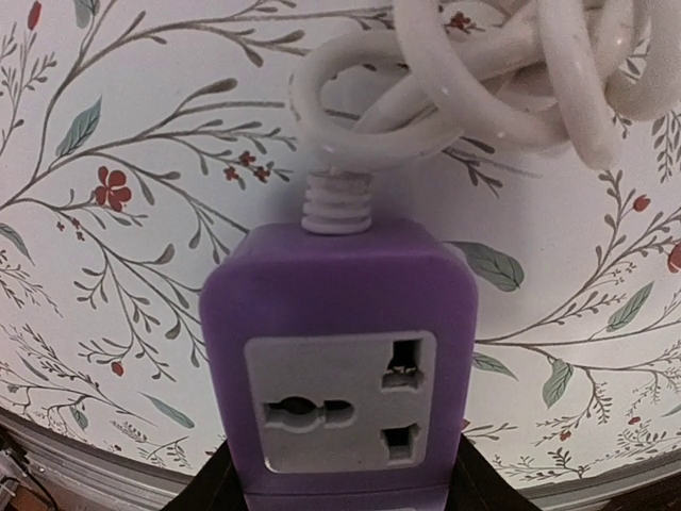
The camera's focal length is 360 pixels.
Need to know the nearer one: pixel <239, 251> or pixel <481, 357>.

pixel <239, 251>

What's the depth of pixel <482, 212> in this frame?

3.5 inches

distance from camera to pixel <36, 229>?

4.2 inches

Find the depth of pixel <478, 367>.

4.6 inches

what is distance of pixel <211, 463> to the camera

2.8 inches

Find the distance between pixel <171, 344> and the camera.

5.0 inches

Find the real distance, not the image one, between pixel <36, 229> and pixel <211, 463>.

4.4 inches

